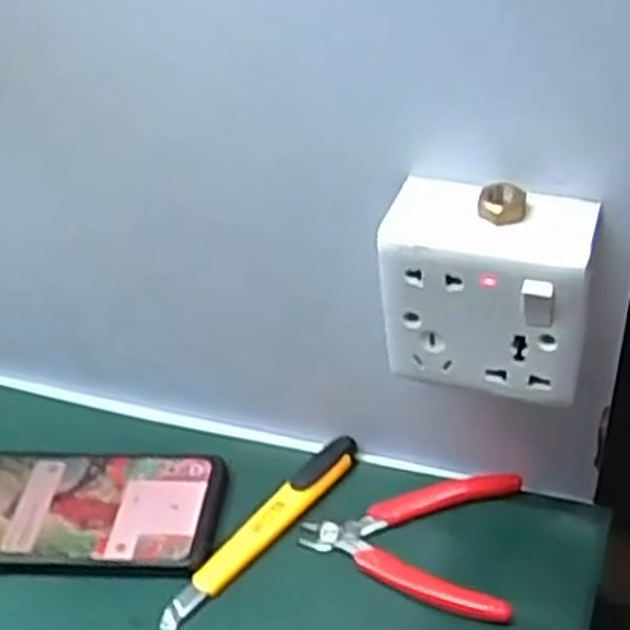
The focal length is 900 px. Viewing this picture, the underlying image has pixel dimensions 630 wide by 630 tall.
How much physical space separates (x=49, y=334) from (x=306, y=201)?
0.199 meters

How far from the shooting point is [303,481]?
0.521 meters

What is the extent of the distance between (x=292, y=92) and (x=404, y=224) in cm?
8.4

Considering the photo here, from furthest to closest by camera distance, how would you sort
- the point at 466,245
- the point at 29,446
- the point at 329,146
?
the point at 29,446, the point at 329,146, the point at 466,245

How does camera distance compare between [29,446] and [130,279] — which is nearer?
[130,279]

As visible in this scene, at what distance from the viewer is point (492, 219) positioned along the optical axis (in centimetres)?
36.4

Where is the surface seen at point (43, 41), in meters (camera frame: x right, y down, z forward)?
(-0.117, -0.119, 0.421)

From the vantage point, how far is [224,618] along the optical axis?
47.5 centimetres

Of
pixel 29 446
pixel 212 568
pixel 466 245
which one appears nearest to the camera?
pixel 466 245

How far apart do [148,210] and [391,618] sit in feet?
0.807

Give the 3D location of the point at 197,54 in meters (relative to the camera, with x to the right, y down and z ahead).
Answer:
(-0.049, -0.112, 0.403)

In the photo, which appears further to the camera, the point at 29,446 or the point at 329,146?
the point at 29,446

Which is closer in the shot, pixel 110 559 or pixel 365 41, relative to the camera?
pixel 365 41

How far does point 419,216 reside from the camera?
0.372 metres

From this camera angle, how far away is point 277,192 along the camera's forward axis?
17.72 inches

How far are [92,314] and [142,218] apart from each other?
0.276 ft

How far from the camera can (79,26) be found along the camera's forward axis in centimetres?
40.9

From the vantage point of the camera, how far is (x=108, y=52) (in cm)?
41.5

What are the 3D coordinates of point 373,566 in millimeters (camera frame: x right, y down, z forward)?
(32, 138, 483)

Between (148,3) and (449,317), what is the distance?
180 mm

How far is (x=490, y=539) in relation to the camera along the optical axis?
48.2 centimetres

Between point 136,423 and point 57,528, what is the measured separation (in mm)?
87

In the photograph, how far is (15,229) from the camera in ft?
1.658
